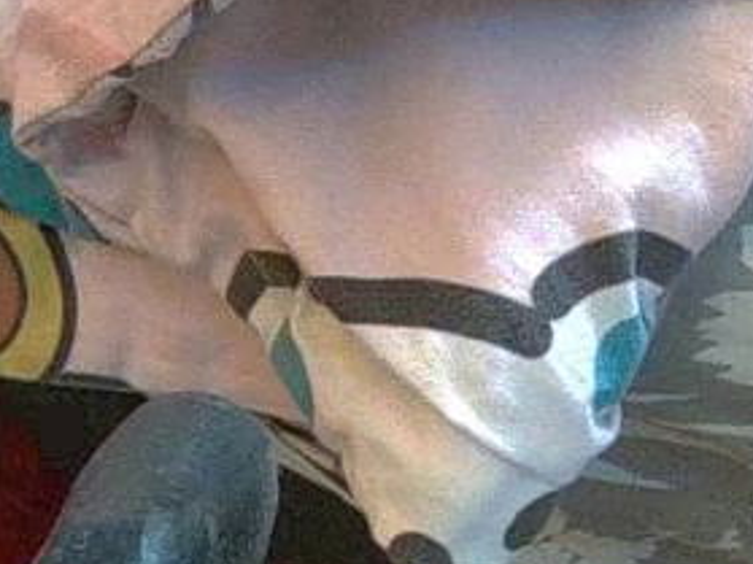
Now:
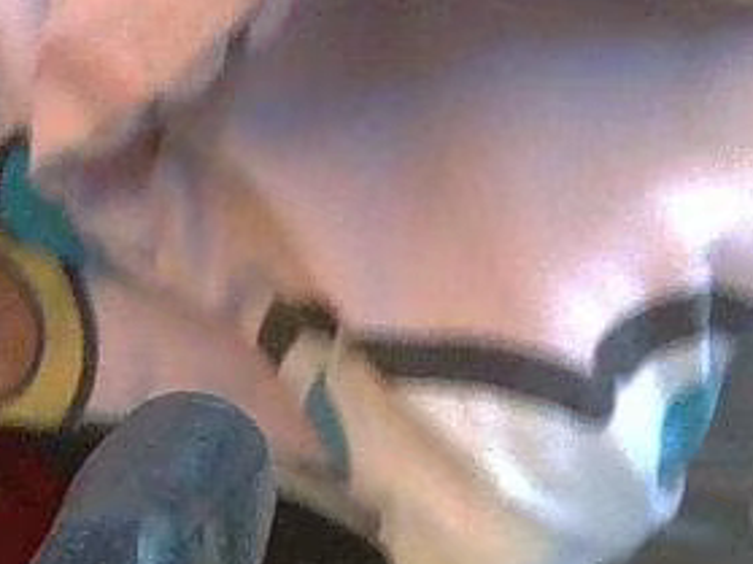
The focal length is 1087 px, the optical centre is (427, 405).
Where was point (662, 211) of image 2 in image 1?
[593, 162]
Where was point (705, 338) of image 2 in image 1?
[633, 281]
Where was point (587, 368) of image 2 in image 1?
[527, 309]
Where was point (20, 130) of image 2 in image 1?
[2, 100]
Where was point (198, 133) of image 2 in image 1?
[167, 98]
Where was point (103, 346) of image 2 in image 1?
[83, 304]
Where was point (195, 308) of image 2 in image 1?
[169, 266]
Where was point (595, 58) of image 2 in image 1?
[527, 22]
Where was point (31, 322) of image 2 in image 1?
[14, 281]
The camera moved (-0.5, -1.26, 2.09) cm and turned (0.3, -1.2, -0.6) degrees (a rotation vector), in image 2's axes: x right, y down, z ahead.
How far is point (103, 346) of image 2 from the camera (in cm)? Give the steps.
In image 1: (83, 304)
Lens distortion: small
With the camera's turn undone = (83, 304) rotated by (-0.3, 1.2, 0.6) degrees = (109, 307)
Parallax in y = 307 - 346 = -39 px
Pixels from centre = 307 - 405 = -98 px
Depth = (focal length * move down - pixels from centre * move ahead) / parallax = (1087 * (-1.26) - (-98) * 2.09) / (-39) = (-1369.62 - (-204.82)) / (-39) = -1164.8 / (-39) = 29.9 cm
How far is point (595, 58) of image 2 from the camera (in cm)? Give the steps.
In image 1: (527, 22)
Lens distortion: small
With the camera's turn undone = (527, 22) rotated by (-0.3, 1.2, 0.6) degrees = (554, 29)
Parallax in x = 554 - 595 = -41 px
Pixels from centre = 554 - 427 = 127 px
Depth = (focal length * move right - pixels from centre * move ahead) / parallax = (1087 * (-0.5) - 127 * 2.09) / (-41) = (-543.5 - 265.43) / (-41) = -808.93 / (-41) = 19.7 cm
